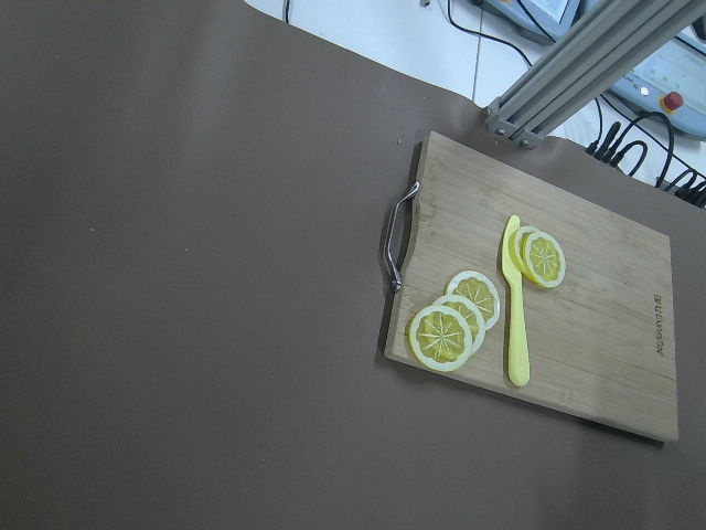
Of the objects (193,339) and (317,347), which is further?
(317,347)

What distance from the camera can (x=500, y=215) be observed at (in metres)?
0.528

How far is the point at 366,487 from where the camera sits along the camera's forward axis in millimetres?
410

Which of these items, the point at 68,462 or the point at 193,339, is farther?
the point at 193,339

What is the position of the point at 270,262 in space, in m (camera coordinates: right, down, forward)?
(-0.071, -0.005, 0.439)

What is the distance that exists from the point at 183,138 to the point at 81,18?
139 millimetres

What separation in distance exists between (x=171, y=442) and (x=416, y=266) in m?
0.249

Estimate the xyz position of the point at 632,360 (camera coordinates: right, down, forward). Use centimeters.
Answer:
(29.0, 9.6, 53.3)

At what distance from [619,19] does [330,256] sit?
313mm

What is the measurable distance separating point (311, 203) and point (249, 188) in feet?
0.187

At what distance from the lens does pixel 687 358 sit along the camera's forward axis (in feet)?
1.925

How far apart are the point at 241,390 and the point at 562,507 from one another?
1.025 feet

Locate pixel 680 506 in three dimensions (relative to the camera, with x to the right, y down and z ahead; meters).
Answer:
(0.332, 0.242, 0.518)

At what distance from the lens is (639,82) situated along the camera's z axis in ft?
2.792

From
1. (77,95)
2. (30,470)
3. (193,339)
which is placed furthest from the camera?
(77,95)

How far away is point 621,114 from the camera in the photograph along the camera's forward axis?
78.9cm

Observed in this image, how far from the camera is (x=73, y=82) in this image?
1.393ft

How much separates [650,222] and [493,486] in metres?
0.392

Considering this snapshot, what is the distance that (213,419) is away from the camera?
15.14 inches

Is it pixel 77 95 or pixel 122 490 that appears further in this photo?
pixel 77 95

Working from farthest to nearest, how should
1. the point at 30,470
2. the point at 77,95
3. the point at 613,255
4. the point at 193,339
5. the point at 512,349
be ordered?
1. the point at 613,255
2. the point at 512,349
3. the point at 77,95
4. the point at 193,339
5. the point at 30,470

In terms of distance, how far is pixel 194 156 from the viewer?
17.48 inches

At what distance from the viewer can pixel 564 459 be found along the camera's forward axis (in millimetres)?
485
